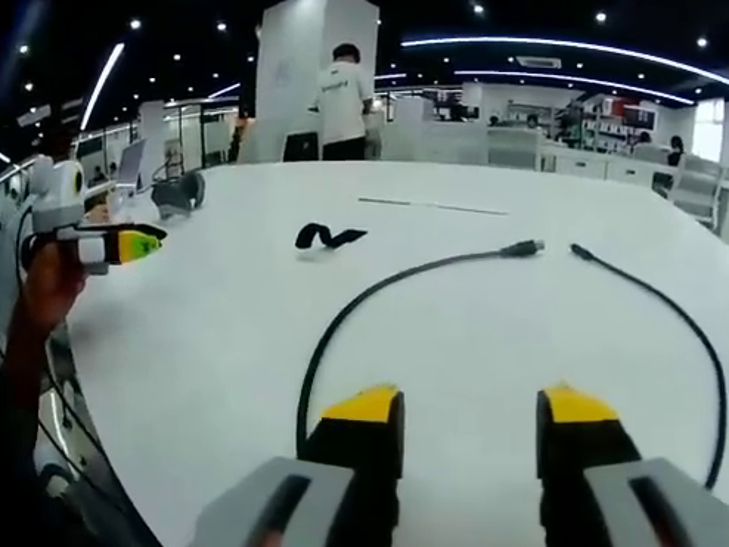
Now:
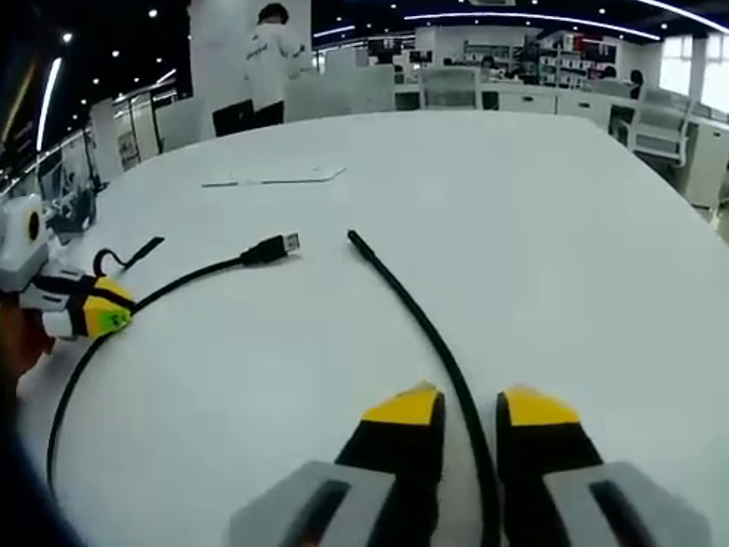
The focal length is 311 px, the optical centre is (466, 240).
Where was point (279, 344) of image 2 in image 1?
[577, 294]
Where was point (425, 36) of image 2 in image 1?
[472, 91]
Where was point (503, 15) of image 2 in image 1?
[548, 77]
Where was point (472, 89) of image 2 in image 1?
[534, 151]
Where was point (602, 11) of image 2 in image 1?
[641, 75]
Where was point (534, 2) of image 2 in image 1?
[579, 65]
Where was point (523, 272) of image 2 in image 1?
[666, 270]
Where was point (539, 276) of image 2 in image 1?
[674, 272]
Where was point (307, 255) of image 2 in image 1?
[548, 256]
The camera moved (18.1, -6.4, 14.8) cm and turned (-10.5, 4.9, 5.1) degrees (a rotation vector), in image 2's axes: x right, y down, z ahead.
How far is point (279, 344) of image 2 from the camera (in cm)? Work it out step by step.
Match in image 1: (577, 294)
Lens distortion: too large to triangulate
Depth by eye ~ 13.7 cm
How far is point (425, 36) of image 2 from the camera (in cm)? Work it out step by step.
Match in image 1: (472, 91)
Lens distortion: too large to triangulate
Depth by eye ~ 520.0 cm
